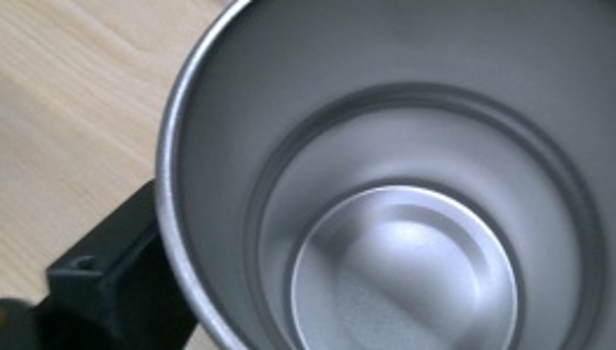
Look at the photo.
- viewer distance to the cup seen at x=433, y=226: 11 centimeters
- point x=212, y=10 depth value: 19 centimeters
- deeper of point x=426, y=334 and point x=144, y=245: point x=426, y=334
